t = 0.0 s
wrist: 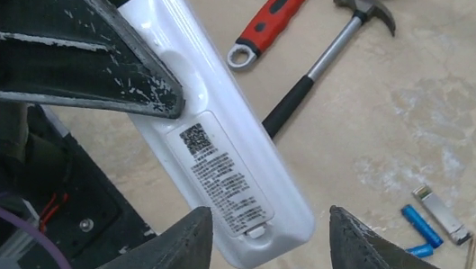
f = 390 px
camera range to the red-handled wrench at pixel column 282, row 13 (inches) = 17.3
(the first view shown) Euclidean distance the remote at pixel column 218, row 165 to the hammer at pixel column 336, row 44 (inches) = 11.1
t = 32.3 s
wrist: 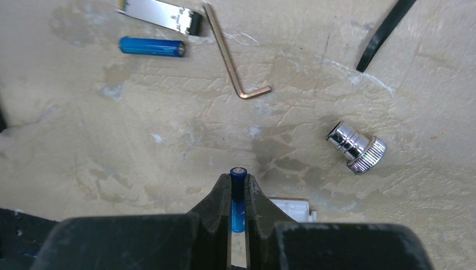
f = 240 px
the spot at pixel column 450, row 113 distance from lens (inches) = 5.2
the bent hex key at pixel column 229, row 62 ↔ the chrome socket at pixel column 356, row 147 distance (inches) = 3.5
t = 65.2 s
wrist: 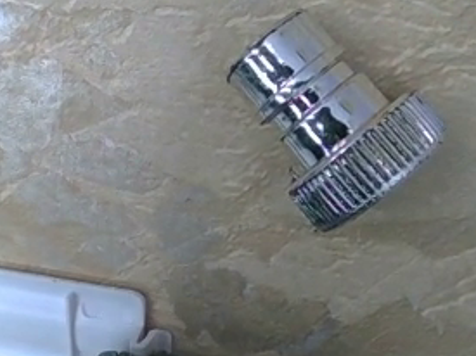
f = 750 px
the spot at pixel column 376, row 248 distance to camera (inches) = 5.2
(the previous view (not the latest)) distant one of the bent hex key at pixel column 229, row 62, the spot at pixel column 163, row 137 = spot at pixel column 163, row 137
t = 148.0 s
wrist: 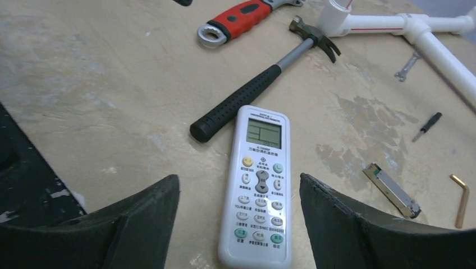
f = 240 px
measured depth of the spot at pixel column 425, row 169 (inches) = 10.5
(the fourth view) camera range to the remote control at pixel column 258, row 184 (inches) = 7.1
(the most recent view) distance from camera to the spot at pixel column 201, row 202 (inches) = 7.3
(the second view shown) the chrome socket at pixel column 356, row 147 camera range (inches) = 5.3
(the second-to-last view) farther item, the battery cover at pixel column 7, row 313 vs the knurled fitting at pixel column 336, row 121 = battery cover
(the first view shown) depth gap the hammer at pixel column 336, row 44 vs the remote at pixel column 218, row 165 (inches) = 9.2
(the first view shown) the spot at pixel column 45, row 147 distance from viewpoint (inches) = 16.3
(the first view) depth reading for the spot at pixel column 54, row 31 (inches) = 6.2
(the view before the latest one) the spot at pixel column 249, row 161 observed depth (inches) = 5.1
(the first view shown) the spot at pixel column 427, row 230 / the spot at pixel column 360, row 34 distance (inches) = 8.6
